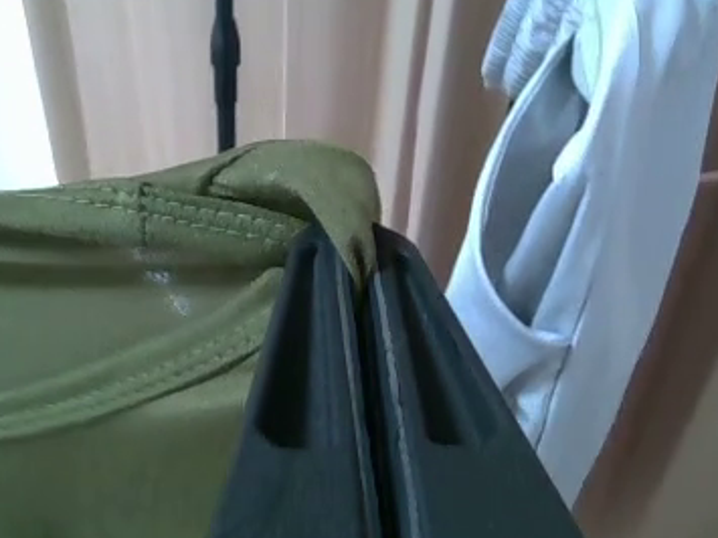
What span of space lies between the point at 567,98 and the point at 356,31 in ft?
1.344

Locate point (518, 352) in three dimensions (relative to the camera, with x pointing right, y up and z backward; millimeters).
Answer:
(67, -36, -283)

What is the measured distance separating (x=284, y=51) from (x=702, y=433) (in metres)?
0.627

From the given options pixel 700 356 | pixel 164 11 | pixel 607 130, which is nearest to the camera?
pixel 607 130

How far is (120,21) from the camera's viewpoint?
104.7cm

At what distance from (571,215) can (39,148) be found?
1799mm

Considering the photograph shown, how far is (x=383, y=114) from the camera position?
68.6 cm

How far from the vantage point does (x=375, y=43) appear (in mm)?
653

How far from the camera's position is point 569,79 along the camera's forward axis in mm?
311

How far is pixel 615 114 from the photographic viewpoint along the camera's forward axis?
27.7 centimetres

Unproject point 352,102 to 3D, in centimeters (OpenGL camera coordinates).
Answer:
(-0.8, 18.3, -72.3)

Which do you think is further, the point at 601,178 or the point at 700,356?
the point at 700,356

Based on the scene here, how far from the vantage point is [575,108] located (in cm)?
31.3

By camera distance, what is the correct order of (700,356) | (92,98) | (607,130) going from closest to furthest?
(607,130)
(700,356)
(92,98)

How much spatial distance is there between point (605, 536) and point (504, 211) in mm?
636

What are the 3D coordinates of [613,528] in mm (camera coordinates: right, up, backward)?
(291, -298, -771)

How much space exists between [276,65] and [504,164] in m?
0.599

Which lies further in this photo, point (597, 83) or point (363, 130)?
point (363, 130)

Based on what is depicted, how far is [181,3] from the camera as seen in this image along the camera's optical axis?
2.926 feet

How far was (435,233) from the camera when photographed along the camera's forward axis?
0.771 metres

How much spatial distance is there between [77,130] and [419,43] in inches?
43.69

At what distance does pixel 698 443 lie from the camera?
642mm

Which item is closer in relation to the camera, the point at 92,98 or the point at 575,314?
the point at 575,314
